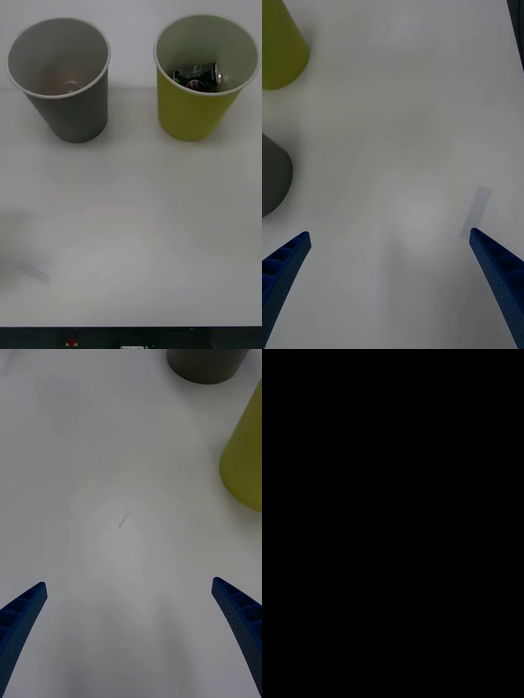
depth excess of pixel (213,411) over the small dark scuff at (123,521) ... 8.5 cm
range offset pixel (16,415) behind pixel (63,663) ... 11.4 cm
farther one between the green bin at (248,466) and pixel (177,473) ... Pixel (177,473)
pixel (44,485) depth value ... 34.2 cm
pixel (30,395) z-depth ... 39.9 cm
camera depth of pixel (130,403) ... 41.7 cm
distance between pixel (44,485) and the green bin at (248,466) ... 30.0 cm
